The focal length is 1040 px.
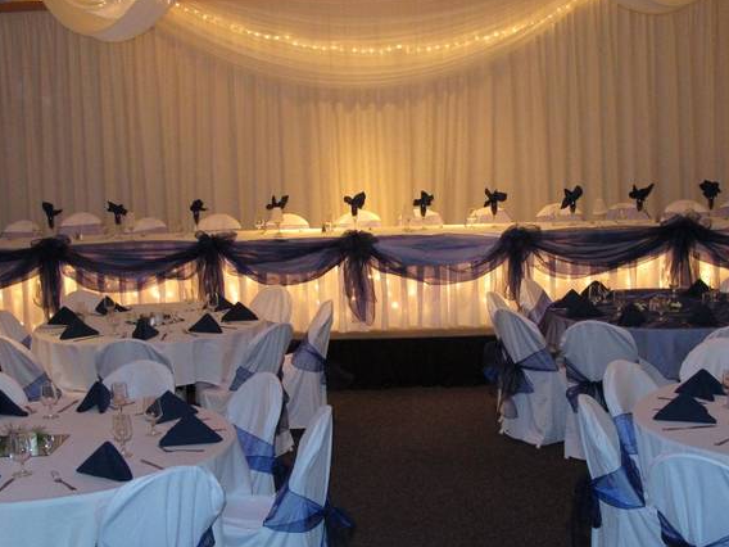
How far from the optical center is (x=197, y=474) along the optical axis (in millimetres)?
3440

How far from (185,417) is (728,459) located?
206cm

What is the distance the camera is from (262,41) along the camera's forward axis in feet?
33.5

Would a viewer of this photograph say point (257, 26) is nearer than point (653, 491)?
No

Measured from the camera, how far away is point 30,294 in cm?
853

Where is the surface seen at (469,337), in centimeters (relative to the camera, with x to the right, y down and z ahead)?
(78, 47, 784)

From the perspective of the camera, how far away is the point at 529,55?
425 inches

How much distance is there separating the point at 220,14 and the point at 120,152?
78.3 inches

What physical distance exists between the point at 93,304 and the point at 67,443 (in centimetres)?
353

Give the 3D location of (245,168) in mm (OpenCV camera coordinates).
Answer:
(-1264, -1116, 11088)

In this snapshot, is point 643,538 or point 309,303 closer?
point 643,538

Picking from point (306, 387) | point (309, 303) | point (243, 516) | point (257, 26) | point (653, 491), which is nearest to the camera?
point (653, 491)

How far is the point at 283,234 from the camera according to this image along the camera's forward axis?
8725 millimetres

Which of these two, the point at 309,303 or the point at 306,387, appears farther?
the point at 309,303

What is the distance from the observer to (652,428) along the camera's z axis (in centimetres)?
410

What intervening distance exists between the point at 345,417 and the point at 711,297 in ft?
8.26

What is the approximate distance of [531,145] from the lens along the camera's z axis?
1096cm

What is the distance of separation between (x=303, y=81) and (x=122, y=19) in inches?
213

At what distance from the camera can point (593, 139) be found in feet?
35.7

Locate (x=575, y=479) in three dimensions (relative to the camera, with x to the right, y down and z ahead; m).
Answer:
(1.15, 1.12, 5.74)

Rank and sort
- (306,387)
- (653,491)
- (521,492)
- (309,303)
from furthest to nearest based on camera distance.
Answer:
(309,303)
(306,387)
(521,492)
(653,491)

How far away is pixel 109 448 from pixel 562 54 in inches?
321

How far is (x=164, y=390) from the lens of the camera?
509cm
